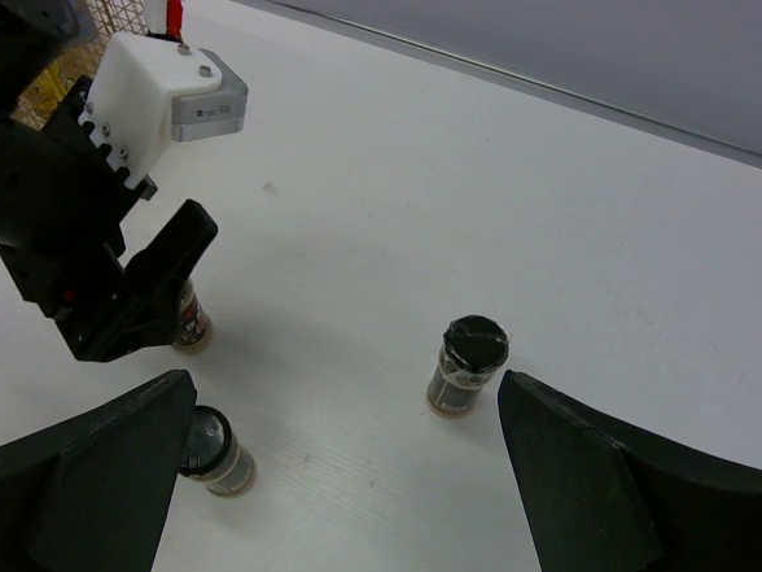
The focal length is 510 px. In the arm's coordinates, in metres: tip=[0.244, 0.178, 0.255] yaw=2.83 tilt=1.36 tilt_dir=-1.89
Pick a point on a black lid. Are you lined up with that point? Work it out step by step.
Black lid: at (474, 340)
Spot straight below the gripper: (346, 506)
Error right in the image: about 0.082 m
Error up in the image: about 0.085 m
Image right, in the arm's axes = (cos(yaw), sin(yaw)) = (cos(2.83), sin(2.83)) = (-0.952, 0.307)
Image up, in the arm's axes = (-sin(yaw), cos(yaw)) = (-0.307, -0.952)
Move = error right * image right + error up * image up = 0.082 * (-0.952, 0.307) + 0.085 * (-0.307, -0.952) = (-0.104, -0.056) m
Goal = tip + move = (0.244, 0.178) + (-0.104, -0.056) = (0.140, 0.122) m
Length of the move = sqrt((-0.104)^2 + (-0.056)^2) = 0.118 m
Lined up (within 0.02 m)? 0.118 >= 0.02, so no
